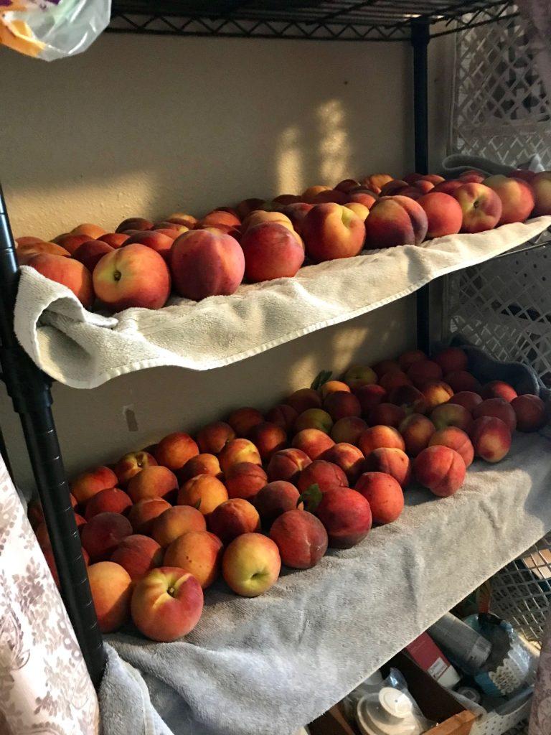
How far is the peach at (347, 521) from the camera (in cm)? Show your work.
Edges: (344, 487), (344, 549)
True size ≈ 9.1 cm
Apparent size = 549 − 487 = 62 px
Focal length ≈ 580 px
Distance from the camera = focal length × true size / apparent size = 580 × 9.1 / 62 = 85.1 cm
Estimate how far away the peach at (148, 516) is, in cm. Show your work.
Edges: (164, 499), (134, 531)
True size ≈ 6.6 cm
Apparent size = √((164 − 134)² + (531 − 499)²) = 44 px
Distance from the camera = focal length × true size / apparent size = 580 × 6.6 / 44 = 87.0 cm
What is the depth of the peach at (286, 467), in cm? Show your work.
Edges: (267, 465), (309, 464)
True size ≈ 7.1 cm
Apparent size = √((309 − 267)² + (465 − 464)²) = 42 px
Distance from the camera = focal length × true size / apparent size = 580 × 7.1 / 42 = 98.0 cm
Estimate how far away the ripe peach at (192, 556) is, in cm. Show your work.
Edges: (166, 548), (214, 577)
True size ≈ 7.6 cm
Apparent size = √((214 − 166)² + (577 − 548)²) = 56 px
Distance from the camera = focal length × true size / apparent size = 580 × 7.6 / 56 = 78.7 cm
